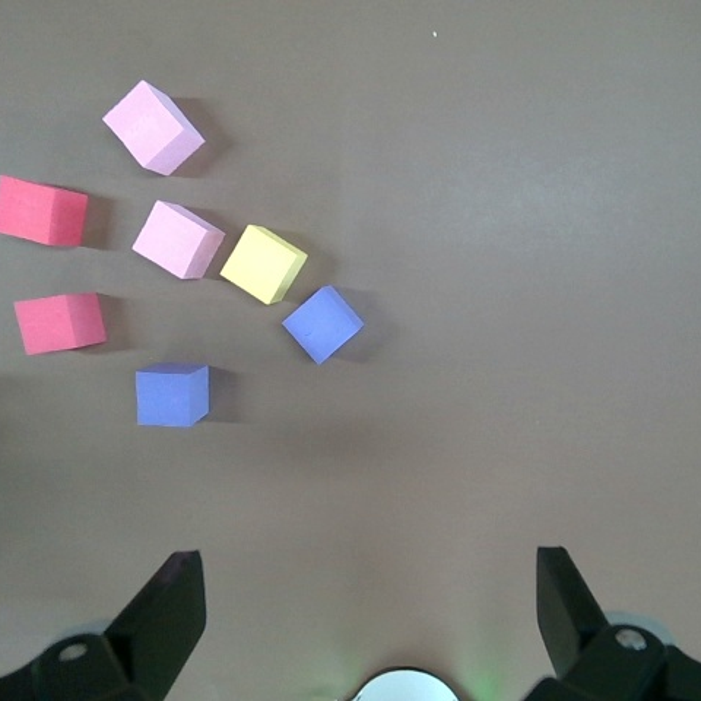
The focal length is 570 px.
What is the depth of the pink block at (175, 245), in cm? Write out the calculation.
True span ≈ 6.4 cm
Endpoints: (163, 266), (194, 215)
Span in the image = √((194 - 163)² + (266 - 215)²) = 60 px
Depth = focal length × true span / span in the image = 570 × 6.4 / 60 = 60.8 cm
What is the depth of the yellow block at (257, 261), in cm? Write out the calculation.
True span ≈ 6.8 cm
Endpoints: (235, 247), (291, 282)
Span in the image = √((291 - 235)² + (282 - 247)²) = 66 px
Depth = focal length × true span / span in the image = 570 × 6.8 / 66 = 58.7 cm
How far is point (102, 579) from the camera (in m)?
0.724
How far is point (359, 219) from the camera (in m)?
0.645
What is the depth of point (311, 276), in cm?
65.7
